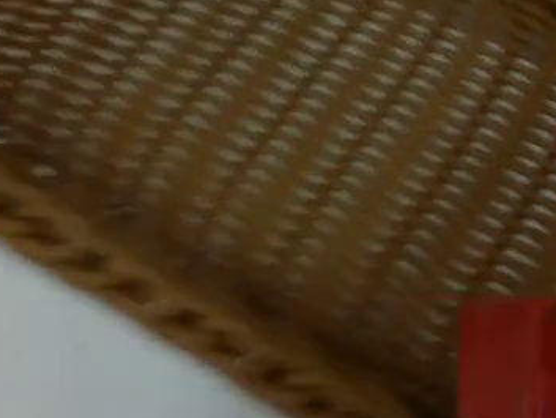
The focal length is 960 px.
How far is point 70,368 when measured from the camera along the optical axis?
46.3cm

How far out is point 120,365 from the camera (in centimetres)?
46.3

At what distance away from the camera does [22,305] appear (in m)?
0.478

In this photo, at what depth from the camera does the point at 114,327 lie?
47.3 cm

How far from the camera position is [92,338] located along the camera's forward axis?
0.470 metres

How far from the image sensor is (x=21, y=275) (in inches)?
19.15

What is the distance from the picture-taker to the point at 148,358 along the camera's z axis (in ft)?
1.525

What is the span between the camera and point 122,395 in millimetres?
456
